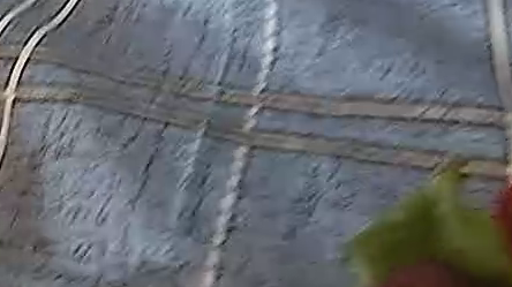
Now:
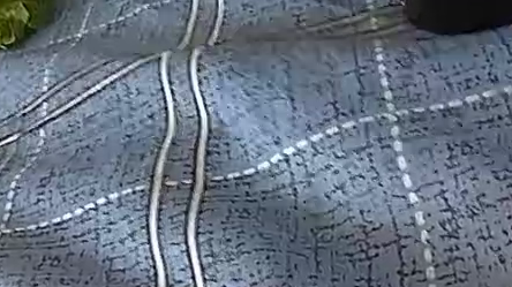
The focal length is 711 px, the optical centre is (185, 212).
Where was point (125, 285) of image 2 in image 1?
[458, 46]
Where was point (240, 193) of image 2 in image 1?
out of view
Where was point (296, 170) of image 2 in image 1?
out of view
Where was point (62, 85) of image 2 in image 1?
out of view
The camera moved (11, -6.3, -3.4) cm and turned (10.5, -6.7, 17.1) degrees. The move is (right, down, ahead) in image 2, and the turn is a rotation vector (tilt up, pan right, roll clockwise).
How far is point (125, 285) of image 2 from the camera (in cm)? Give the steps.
Match in image 1: (458, 46)
Lens distortion: too large to triangulate
Estimated depth ~ 22.5 cm
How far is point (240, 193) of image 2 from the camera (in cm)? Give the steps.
Match in image 1: out of view, so can't triangulate
Estimated depth ~ 22.9 cm
